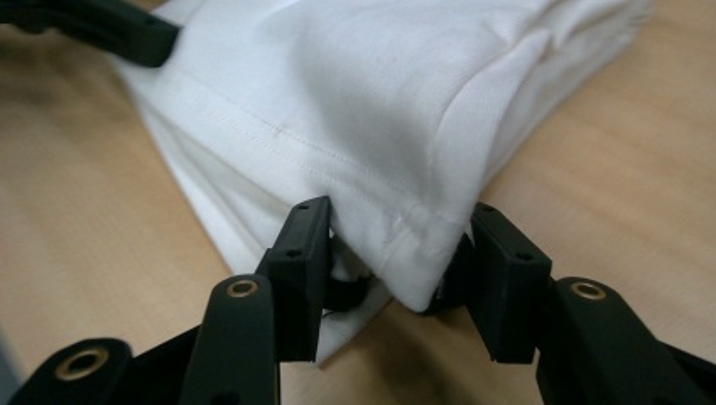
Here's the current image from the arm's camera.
Input: What depth would a depth sensor at the camera report for the surface at (260, 299)?
(a) 12.7 centimeters
(b) 6.2 centimeters
Output: (b)
Input: Estimate depth: the cloth at (379, 102).
(a) 8.6 centimeters
(b) 18.8 centimeters
(c) 12.7 centimeters
(d) 5.9 centimeters
Output: (a)
Input: Find the depth of the surface at (93, 90).
(a) 27.5 centimeters
(b) 44.0 centimeters
(c) 17.2 centimeters
(d) 70.3 centimeters
Output: (c)
Input: Compared with the surface at (426, 142), is the surface at (691, 302) closer to the camera?
(a) Yes
(b) No
Output: (b)
Input: Depth estimate for the surface at (230, 304), please.
(a) 3.6 centimeters
(b) 17.6 centimeters
(c) 6.1 centimeters
(d) 10.4 centimeters
Output: (c)
Input: I want to know how far the surface at (438, 356) is from the camera.
(a) 21.4 centimeters
(b) 45.5 centimeters
(c) 4.7 centimeters
(d) 10.1 centimeters
Output: (d)
Input: Please compute the straight-line distance between the surface at (438, 356) and the cloth at (379, 102).
(a) 14.4 centimeters
(b) 7.0 centimeters
Output: (b)
Input: Check: the surface at (559, 289) nearer than 10 centimeters to camera?
(a) Yes
(b) No
Output: (a)
